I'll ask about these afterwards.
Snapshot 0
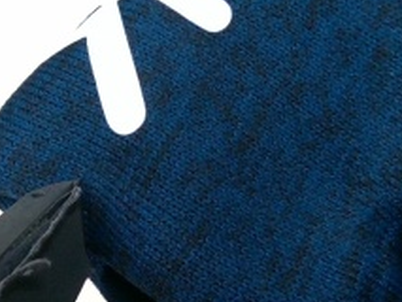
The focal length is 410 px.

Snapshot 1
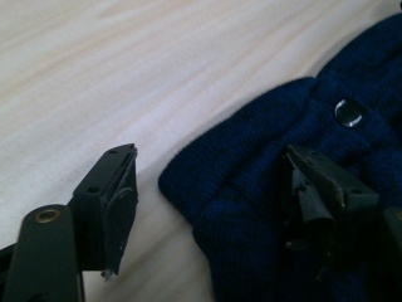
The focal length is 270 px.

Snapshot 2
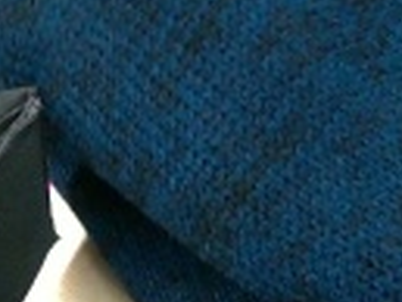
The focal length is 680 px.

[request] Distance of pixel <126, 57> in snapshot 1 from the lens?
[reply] ~5.1 inches.
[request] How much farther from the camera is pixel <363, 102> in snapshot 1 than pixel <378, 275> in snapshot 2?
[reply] 0.8 inches.
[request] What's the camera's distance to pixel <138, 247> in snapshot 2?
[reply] ~4.1 inches.
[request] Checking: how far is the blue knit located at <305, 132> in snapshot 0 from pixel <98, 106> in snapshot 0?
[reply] ~2.1 inches.
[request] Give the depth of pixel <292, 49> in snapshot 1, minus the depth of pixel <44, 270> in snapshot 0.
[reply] 3.0 inches.
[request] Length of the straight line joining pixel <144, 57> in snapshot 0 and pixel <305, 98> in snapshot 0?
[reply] ~2.0 inches.
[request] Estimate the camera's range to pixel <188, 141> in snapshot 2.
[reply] ~3.7 inches.
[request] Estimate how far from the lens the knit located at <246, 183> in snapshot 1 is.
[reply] ~3.7 inches.
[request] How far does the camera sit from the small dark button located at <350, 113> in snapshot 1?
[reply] ~4.1 inches.
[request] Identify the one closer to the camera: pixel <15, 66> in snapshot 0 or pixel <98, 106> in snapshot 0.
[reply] Pixel <98, 106> in snapshot 0.
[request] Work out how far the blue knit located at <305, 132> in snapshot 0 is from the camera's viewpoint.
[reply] ~4.0 inches.
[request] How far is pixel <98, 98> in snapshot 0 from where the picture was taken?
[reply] ~4.5 inches.
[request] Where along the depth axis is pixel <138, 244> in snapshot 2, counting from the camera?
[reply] ~4.1 inches.
